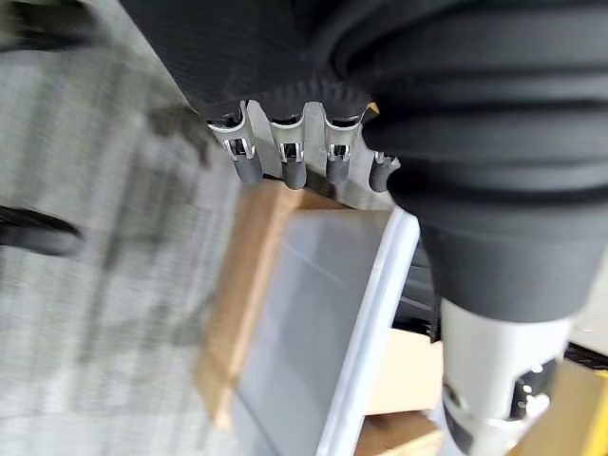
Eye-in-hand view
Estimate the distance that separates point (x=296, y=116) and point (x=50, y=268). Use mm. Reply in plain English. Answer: That's roughly 581 mm.
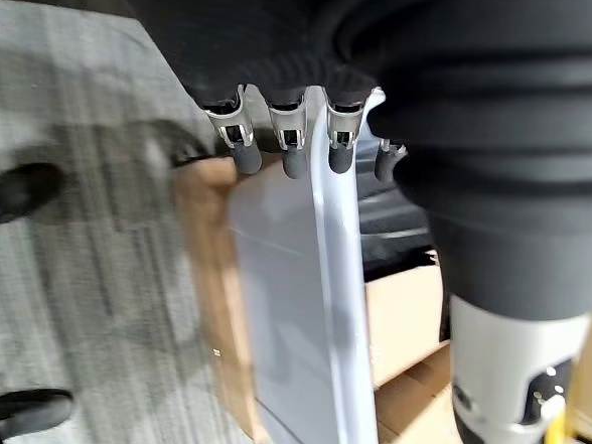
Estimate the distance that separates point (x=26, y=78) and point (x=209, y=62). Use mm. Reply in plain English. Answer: That's roughly 580 mm.
